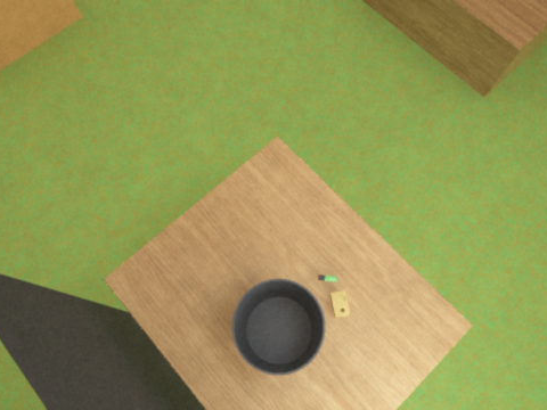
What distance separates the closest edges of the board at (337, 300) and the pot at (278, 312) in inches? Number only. 2.2
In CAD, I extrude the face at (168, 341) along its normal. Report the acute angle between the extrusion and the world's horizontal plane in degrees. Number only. 90
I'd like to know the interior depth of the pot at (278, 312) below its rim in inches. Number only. 6.5
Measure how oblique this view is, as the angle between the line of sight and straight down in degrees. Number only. 19
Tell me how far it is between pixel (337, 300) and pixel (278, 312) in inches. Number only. 6.4
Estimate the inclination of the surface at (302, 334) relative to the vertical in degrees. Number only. 90
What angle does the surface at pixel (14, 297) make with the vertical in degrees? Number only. 0
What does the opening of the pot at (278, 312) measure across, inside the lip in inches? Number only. 8.0
